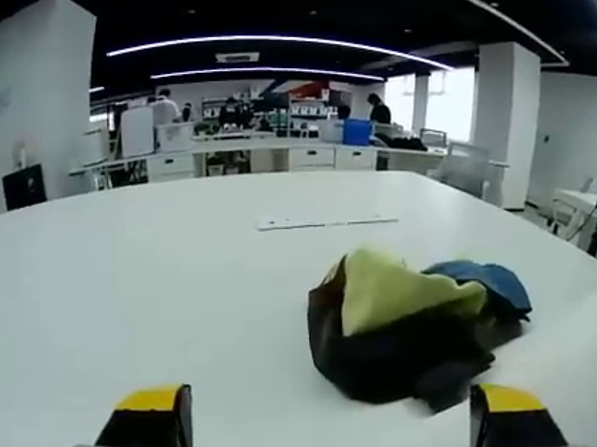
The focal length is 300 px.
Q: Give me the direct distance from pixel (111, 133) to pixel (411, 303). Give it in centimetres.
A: About 279 cm apart.
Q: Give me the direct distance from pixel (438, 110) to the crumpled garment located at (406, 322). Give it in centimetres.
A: About 633 cm apart.
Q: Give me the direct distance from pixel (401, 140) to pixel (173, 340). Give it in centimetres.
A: About 293 cm apart.
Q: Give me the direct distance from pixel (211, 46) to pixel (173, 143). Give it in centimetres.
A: About 417 cm apart.
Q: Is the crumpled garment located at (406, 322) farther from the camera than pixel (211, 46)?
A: No
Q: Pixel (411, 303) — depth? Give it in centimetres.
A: I'd say 22 cm.
